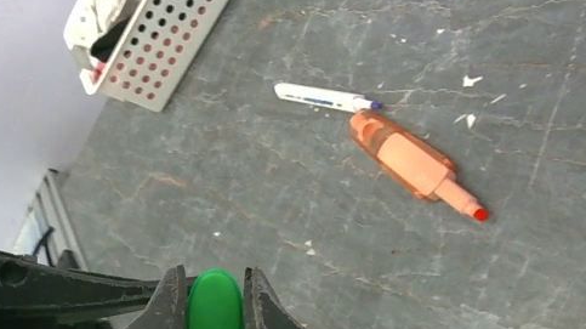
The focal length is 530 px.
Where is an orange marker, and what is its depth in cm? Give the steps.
Location: (414, 163)
Opposite edges: (406, 186), (433, 148)
Apparent size = sqrt((433 - 406)^2 + (186 - 148)^2) = 47 px
Real size: about 2.5 cm
Distance from the camera = focal length * real size / apparent size = 530 * 2.5 / 47 = 28.2 cm
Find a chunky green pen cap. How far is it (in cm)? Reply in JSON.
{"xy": [214, 298], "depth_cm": 15.4}
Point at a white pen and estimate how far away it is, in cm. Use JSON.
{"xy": [350, 102], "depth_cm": 35.6}
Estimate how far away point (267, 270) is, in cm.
38.7
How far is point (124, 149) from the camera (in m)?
0.636
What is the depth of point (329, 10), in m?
0.415
